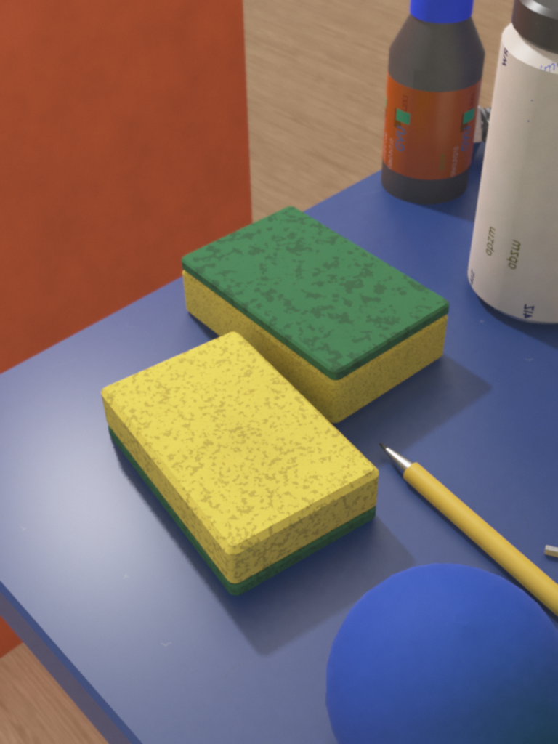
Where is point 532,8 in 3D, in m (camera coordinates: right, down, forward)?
(0.092, -0.132, 0.339)

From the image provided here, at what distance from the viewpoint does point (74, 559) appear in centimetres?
32.8

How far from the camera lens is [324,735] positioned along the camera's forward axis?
0.279 m

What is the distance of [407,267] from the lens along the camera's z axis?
0.454 m

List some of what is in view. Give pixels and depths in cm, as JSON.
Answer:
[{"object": "sponge", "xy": [317, 309], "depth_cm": 38.3}]

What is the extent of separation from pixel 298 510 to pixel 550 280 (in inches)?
6.41

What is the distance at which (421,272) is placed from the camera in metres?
0.451

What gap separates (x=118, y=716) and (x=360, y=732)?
0.088 metres

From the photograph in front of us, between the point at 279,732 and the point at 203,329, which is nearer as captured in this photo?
the point at 279,732

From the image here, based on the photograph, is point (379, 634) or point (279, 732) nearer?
point (379, 634)

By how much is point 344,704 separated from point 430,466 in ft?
0.447

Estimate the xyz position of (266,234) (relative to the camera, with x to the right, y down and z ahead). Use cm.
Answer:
(-0.6, -6.2, 42.4)

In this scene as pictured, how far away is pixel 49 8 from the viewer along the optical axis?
0.730 metres

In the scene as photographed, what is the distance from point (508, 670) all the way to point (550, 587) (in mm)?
89

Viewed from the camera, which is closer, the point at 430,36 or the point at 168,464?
the point at 168,464

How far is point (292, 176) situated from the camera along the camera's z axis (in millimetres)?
1887

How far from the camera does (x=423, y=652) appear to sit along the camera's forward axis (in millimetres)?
227

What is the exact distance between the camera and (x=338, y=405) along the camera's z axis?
36.7 cm
